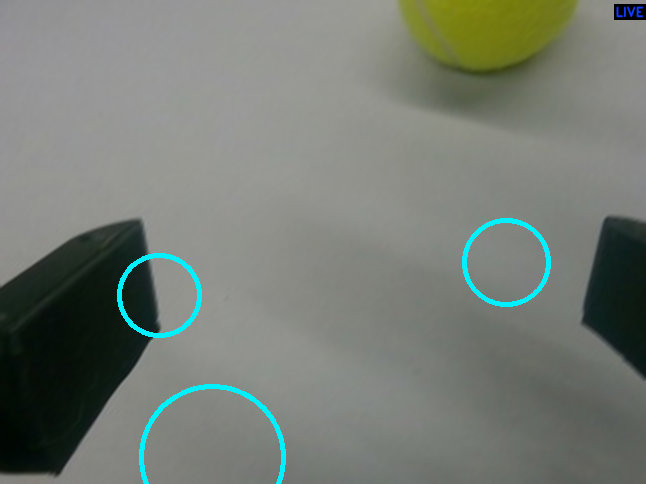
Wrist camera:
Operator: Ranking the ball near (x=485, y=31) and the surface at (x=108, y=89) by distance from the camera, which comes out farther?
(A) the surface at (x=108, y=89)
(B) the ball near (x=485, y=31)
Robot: (A) the surface at (x=108, y=89)
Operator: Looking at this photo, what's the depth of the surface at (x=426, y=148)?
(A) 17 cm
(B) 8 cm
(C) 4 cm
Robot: (A) 17 cm
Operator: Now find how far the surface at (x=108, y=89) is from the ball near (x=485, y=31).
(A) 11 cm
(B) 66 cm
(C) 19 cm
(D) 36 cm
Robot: (C) 19 cm
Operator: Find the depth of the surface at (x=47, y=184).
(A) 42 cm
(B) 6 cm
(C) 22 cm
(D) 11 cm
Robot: (C) 22 cm
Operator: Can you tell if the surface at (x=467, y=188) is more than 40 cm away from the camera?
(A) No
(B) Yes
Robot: (A) No
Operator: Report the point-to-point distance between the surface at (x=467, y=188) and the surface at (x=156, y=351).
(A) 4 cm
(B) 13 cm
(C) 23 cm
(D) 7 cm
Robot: (B) 13 cm
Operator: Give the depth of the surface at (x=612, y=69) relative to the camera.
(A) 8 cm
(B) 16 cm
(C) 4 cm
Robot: (B) 16 cm
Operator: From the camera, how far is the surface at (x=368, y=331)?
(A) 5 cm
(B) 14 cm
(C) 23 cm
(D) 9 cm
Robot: (B) 14 cm
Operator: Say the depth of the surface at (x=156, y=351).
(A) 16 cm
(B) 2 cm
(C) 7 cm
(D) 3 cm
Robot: (A) 16 cm
